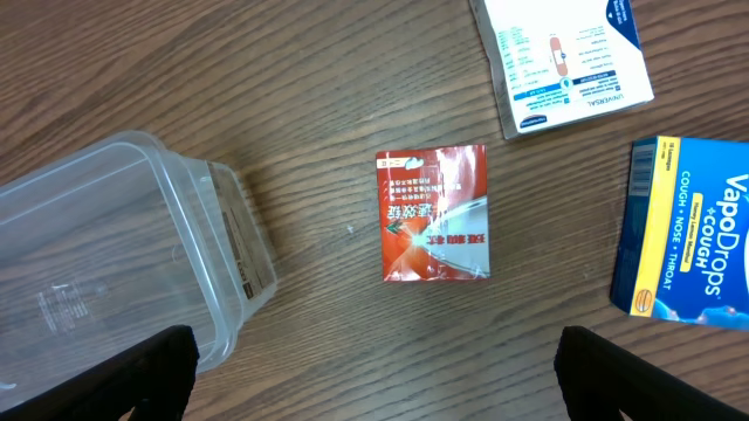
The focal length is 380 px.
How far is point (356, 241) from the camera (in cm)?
28.5
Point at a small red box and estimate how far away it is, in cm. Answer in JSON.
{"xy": [430, 179], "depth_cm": 24.4}
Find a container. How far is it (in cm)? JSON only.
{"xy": [136, 257], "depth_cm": 31.0}
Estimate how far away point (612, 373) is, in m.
0.07
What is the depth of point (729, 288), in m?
0.22
